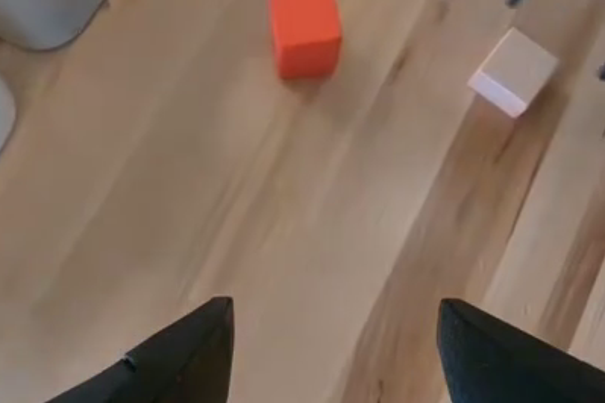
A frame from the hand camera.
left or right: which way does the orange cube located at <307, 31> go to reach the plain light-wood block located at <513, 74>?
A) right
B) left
A
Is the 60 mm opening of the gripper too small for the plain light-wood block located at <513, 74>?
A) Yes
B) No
B
